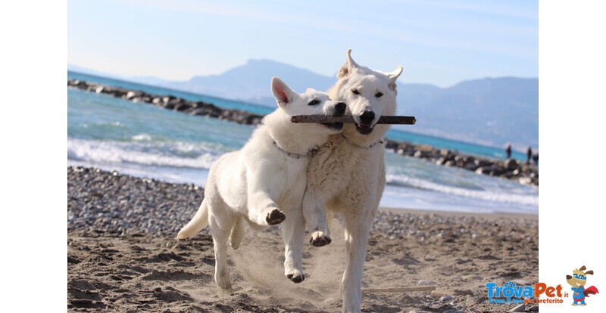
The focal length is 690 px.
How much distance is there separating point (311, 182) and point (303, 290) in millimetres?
1987

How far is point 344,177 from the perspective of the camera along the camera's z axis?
573cm

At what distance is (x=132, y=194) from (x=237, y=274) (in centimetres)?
519

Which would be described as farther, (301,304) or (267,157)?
(301,304)

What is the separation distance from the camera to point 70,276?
664 centimetres

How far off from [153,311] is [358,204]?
194cm

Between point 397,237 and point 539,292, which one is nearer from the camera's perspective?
point 539,292

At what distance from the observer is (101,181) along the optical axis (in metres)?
12.9

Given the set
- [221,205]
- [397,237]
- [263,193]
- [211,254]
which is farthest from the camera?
[397,237]

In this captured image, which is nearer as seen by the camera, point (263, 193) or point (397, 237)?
point (263, 193)

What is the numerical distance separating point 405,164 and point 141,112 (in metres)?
14.1

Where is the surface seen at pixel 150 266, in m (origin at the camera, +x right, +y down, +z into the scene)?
(-1.70, 1.23, 7.65)

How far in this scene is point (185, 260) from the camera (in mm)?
8156

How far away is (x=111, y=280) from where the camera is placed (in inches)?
267

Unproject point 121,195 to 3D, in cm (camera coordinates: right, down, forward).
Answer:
(-318, 68, 1205)

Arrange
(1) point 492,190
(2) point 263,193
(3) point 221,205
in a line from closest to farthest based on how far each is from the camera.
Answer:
(2) point 263,193
(3) point 221,205
(1) point 492,190

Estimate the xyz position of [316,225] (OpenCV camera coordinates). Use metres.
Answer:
(0.10, 0.53, 5.30)

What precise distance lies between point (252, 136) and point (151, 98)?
45102mm

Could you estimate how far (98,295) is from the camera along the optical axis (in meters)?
6.17

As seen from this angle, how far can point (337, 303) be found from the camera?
267 inches

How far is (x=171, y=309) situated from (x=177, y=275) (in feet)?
4.85

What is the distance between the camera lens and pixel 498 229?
13.7 metres

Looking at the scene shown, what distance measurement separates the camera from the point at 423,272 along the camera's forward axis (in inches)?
340
